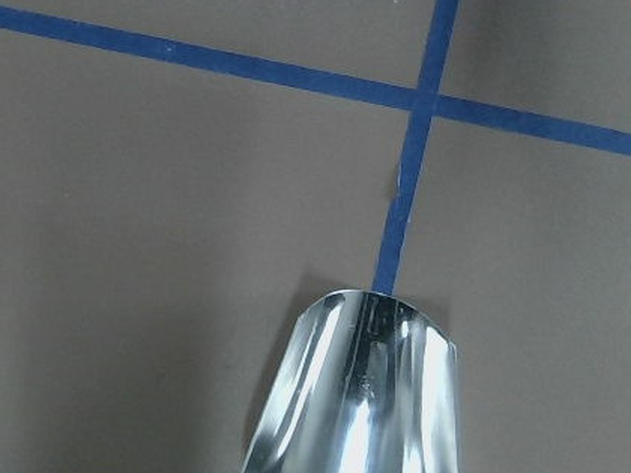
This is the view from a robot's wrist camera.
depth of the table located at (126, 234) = 32 centimeters.
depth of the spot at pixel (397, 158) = 32 centimeters.
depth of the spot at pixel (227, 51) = 31 centimeters.
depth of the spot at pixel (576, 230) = 33 centimeters.
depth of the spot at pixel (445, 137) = 32 centimeters.
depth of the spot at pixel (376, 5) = 31 centimeters.
